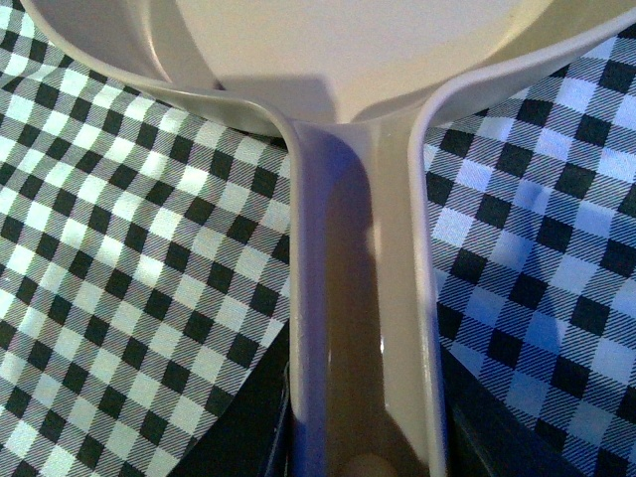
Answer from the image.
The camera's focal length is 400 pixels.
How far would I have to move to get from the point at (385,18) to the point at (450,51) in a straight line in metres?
0.029 m
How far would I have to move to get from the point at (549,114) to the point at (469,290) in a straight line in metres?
0.069 m
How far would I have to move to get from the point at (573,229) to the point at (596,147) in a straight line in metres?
0.030 m
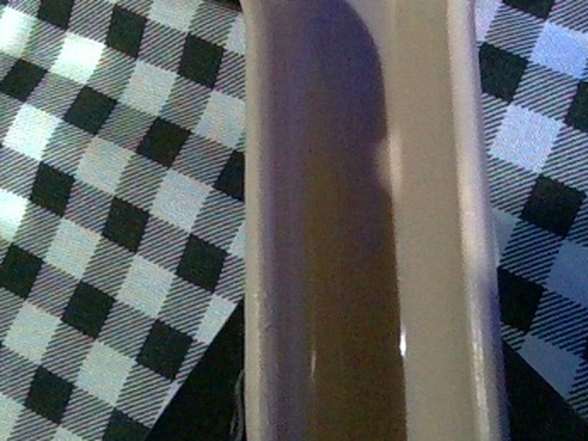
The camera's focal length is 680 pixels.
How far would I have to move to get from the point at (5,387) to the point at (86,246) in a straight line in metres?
0.037 m
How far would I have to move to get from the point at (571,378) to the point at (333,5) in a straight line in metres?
0.085 m
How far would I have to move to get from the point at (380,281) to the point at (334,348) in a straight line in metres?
0.011 m
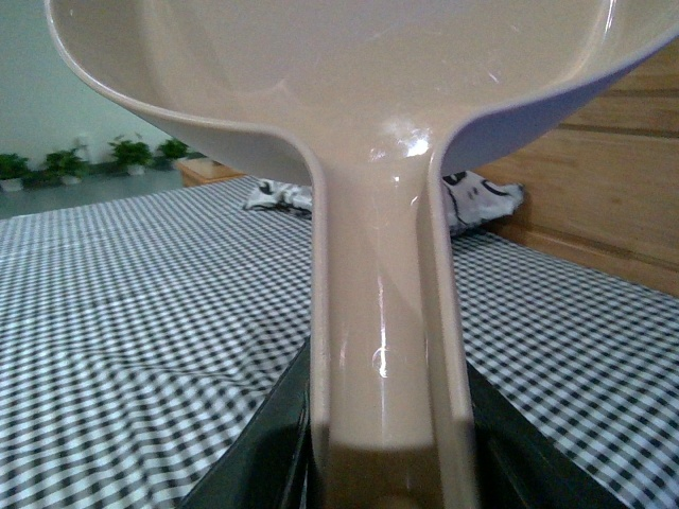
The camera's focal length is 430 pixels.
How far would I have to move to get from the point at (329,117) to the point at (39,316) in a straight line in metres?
0.712 m
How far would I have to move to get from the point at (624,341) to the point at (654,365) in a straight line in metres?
0.050 m
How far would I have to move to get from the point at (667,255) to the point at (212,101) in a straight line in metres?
0.759 m
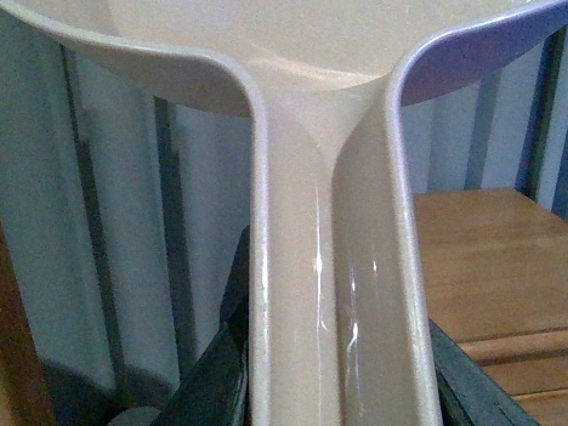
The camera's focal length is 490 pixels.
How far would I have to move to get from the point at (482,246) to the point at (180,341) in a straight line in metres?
0.567 m
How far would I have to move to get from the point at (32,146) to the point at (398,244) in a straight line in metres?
0.781 m
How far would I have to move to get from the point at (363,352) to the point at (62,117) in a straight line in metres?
0.758 m
